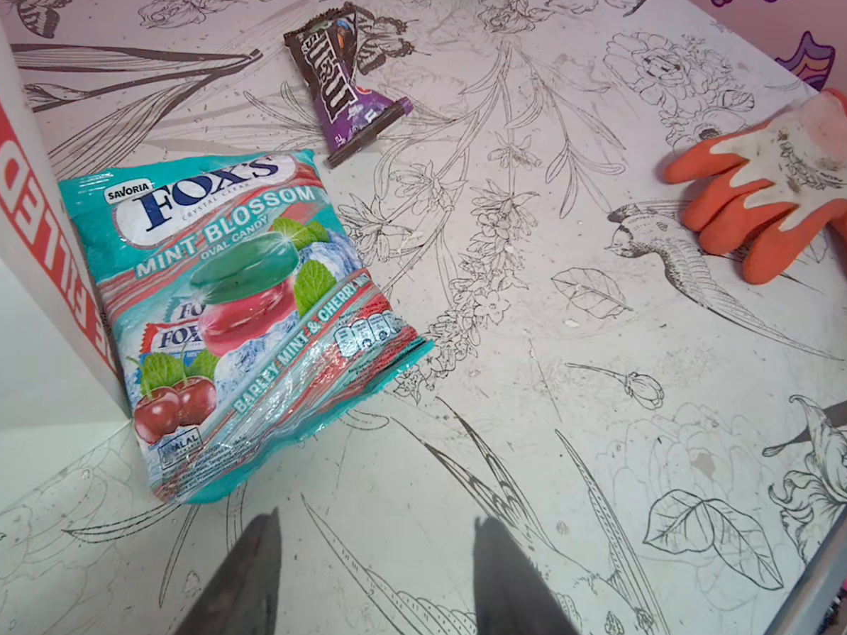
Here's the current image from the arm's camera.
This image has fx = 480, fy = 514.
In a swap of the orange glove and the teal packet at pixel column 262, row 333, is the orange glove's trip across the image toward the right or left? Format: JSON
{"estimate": "left"}
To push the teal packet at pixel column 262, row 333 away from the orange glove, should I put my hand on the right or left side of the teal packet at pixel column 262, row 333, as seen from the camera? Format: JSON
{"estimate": "right"}
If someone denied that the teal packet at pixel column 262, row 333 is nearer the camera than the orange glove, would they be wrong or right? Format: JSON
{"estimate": "wrong"}
